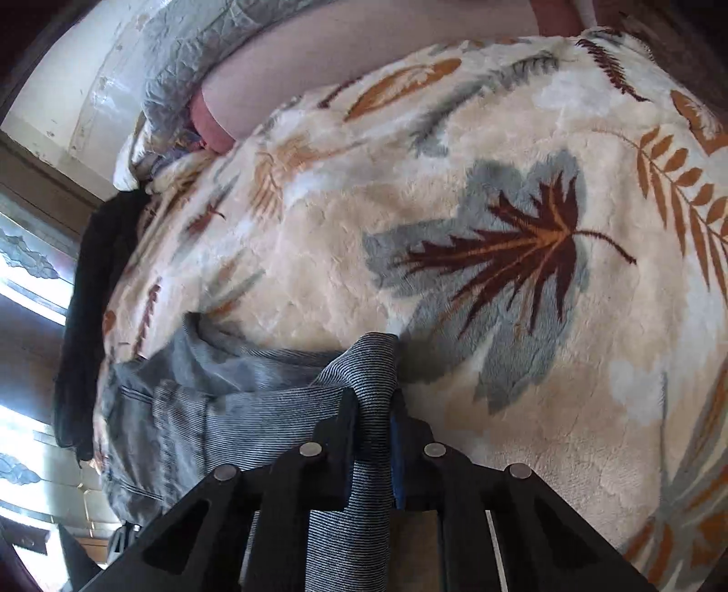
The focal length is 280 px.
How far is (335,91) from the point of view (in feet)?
1.022

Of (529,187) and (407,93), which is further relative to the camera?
(407,93)

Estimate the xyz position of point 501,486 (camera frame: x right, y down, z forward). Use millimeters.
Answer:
(37, 46, 62)

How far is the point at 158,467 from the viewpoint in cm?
16.7

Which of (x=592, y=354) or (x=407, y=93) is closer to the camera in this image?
(x=592, y=354)

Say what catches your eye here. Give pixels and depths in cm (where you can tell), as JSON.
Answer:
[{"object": "striped cloth", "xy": [364, 410], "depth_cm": 10.6}, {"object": "window", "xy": [27, 283]}]

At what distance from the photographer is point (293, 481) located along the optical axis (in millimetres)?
64

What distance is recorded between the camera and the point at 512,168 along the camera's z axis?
0.137 metres

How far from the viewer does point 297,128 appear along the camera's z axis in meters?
0.287

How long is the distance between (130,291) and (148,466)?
1.119 ft

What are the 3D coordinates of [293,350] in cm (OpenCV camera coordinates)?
(-4.4, 1.7, 15.8)

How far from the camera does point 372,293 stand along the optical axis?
0.150 meters

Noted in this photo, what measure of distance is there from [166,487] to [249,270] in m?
0.203

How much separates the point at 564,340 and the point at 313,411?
4.60 inches

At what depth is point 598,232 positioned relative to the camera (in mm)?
102

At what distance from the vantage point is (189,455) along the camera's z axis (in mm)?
147

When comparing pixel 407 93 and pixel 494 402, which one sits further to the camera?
pixel 407 93

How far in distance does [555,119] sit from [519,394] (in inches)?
7.60
